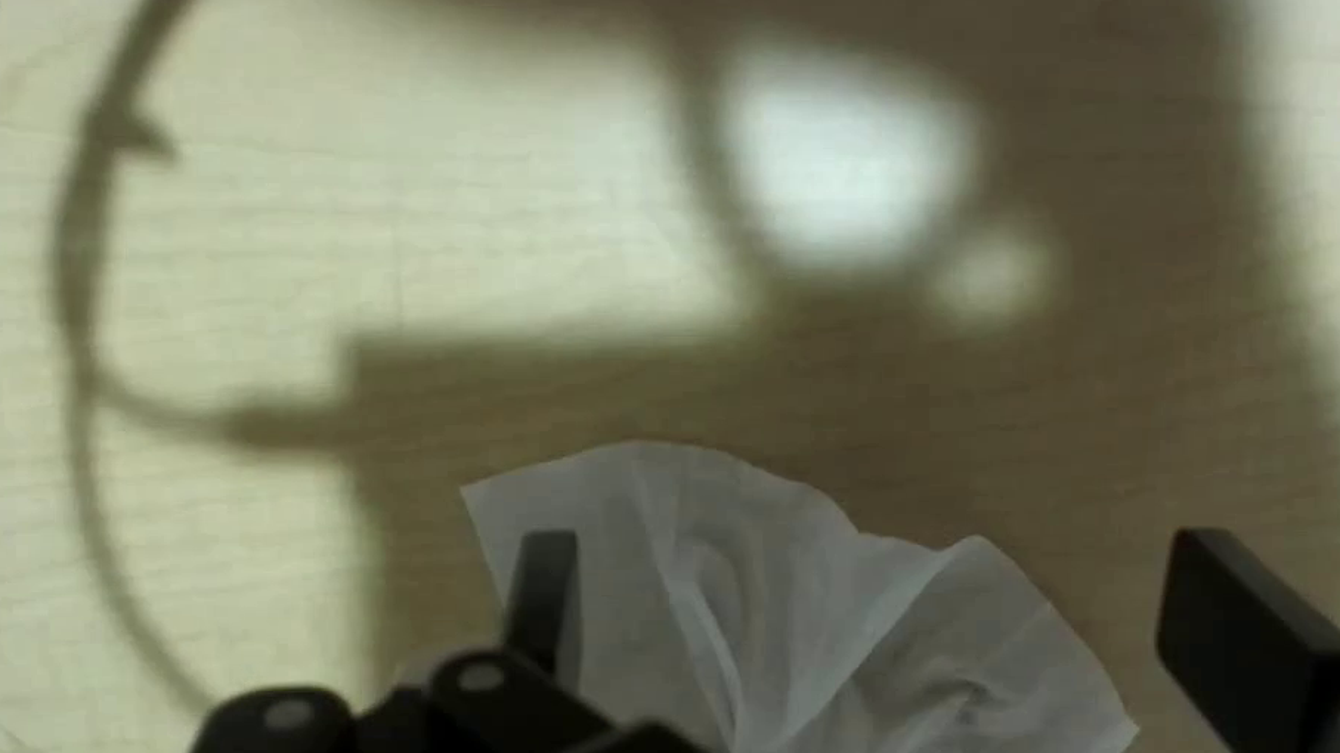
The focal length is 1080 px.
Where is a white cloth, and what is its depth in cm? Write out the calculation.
Position in the image: (863, 660)
Opposite edges: (480, 540), (1123, 750)
Size in the image = sqrt((1123 - 480)^2 + (750 - 540)^2) = 676 px
Real size: about 16.0 cm
Depth = focal length * real size / size in the image = 1080 * 16.0 / 676 = 25.6 cm
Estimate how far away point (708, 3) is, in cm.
22.3
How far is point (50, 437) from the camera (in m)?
0.255
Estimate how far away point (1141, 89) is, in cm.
22.3
